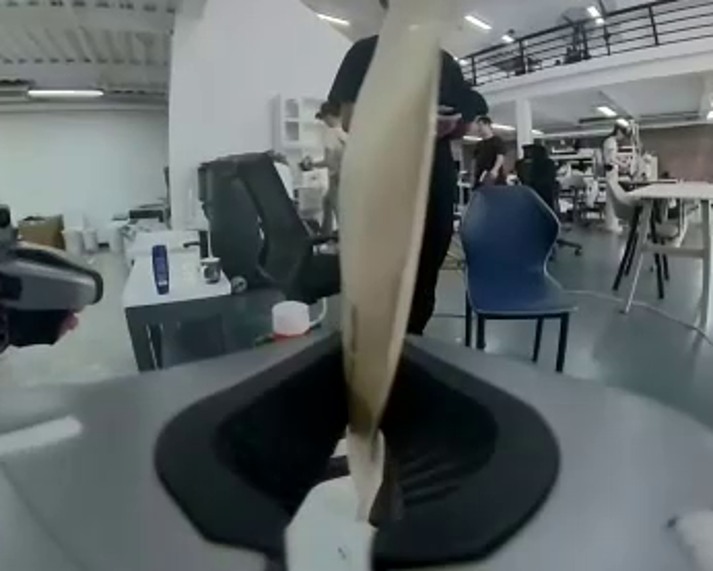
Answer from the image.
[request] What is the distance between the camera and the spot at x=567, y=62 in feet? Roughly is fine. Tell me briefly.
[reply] Close to 13 feet.
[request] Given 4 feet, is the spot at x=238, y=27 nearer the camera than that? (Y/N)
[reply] N.
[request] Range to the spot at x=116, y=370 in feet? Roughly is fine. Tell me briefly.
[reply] Around 6 feet.
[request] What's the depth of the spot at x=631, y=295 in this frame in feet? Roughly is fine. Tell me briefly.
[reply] Somewhere near 5 feet.
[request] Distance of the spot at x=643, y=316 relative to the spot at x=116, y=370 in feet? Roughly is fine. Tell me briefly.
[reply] Roughly 11 feet in a straight line.
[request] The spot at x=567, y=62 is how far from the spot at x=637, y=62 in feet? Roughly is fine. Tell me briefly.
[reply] Looks like 5 feet.
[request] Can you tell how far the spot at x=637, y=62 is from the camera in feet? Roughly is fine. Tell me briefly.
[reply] That's 9 feet.
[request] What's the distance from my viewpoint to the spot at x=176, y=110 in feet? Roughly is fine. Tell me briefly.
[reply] About 7 feet.
